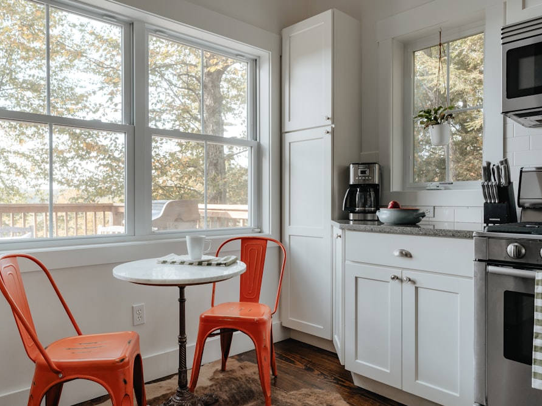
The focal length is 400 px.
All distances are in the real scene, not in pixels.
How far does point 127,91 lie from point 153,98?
0.18m

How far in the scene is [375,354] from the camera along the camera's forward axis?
2175 mm

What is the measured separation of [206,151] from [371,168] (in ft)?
3.79

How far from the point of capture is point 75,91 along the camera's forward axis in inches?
88.5

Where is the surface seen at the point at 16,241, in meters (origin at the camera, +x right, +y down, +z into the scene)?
(-1.31, 0.20, 2.03)

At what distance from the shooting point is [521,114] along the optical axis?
2004 mm

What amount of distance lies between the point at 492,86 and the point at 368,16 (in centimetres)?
111

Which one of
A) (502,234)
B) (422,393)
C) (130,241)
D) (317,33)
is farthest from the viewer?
(317,33)

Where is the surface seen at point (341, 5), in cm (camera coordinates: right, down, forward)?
(56, -157, 317)

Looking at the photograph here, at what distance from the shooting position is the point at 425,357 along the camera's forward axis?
1969 mm

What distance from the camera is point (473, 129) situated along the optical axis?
2.55 metres

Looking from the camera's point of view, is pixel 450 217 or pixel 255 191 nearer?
pixel 450 217

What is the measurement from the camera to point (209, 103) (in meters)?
2.87

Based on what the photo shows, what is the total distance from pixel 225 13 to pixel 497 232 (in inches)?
88.3

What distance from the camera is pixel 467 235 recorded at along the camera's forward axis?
71.3 inches

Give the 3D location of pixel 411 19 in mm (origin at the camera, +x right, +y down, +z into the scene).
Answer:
(949, -1238, 2710)

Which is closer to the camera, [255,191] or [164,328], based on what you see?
[164,328]

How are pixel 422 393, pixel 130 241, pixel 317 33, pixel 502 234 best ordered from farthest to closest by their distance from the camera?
pixel 317 33 → pixel 130 241 → pixel 422 393 → pixel 502 234

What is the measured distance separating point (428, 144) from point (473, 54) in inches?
24.3

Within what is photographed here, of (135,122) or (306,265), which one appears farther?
(306,265)

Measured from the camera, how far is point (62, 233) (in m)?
2.21

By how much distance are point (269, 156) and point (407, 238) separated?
1.37 meters

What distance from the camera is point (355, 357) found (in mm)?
2273
